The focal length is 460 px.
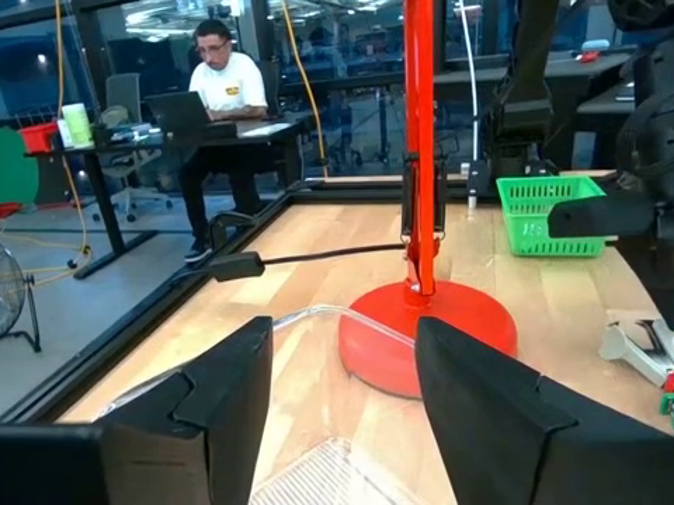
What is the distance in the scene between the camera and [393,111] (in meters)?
3.433

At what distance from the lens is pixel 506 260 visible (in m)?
0.559

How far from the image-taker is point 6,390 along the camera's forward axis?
176.4 cm

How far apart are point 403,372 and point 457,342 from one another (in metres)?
0.279

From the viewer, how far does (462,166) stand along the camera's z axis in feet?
2.924

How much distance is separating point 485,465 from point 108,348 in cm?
42.5

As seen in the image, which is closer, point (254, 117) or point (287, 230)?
point (287, 230)

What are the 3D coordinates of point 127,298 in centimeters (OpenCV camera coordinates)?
(-117.3, 25.4, 244.3)

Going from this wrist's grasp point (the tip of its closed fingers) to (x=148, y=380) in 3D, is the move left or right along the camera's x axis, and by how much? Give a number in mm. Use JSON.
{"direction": "left", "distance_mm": 171}

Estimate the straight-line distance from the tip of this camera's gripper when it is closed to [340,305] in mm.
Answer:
389

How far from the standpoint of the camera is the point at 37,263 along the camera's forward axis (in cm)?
292.3

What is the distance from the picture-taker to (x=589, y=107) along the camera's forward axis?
1144 millimetres

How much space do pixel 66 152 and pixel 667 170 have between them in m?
2.632

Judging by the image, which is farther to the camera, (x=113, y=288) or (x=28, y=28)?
(x=28, y=28)

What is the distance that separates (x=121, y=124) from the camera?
107.67 inches

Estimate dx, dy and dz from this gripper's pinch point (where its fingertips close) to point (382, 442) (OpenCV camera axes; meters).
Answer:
(0.030, 0.112, 0.208)

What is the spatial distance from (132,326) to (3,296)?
206.0 cm

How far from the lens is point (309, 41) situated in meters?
3.340

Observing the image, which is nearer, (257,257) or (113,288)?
(257,257)

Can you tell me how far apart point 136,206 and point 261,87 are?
1646 mm

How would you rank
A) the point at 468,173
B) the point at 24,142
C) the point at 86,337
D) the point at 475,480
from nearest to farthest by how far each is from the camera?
the point at 475,480
the point at 468,173
the point at 86,337
the point at 24,142

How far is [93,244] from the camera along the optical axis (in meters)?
3.184

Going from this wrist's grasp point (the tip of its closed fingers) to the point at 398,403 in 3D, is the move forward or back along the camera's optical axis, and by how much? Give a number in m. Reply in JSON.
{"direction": "forward", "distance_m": 0.242}

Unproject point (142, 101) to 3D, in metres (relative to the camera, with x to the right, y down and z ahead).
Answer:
(-1.490, -1.157, 3.367)

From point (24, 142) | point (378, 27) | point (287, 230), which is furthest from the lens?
point (378, 27)

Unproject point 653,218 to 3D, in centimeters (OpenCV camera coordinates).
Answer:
(20.9, -2.3, 31.6)

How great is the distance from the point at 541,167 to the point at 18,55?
439.6 cm
